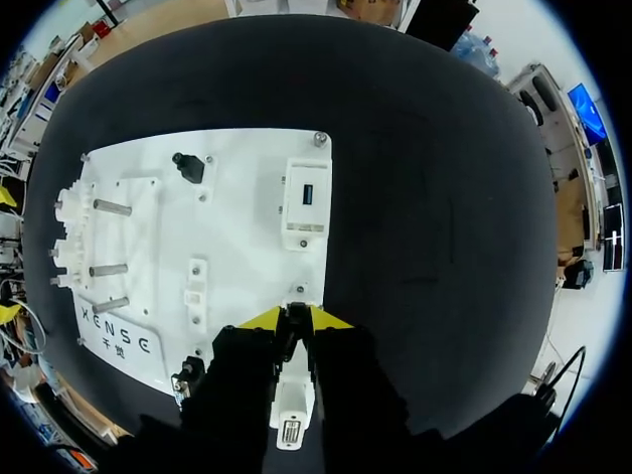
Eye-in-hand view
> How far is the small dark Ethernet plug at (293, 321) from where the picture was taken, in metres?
0.102 m.
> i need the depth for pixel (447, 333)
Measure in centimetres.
16.0 cm.
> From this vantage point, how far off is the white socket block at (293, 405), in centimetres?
9.2 cm.
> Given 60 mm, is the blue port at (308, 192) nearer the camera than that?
No.
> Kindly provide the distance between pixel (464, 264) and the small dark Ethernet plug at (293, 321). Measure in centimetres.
16.3 cm.
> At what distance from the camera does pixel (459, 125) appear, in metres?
0.170 m.
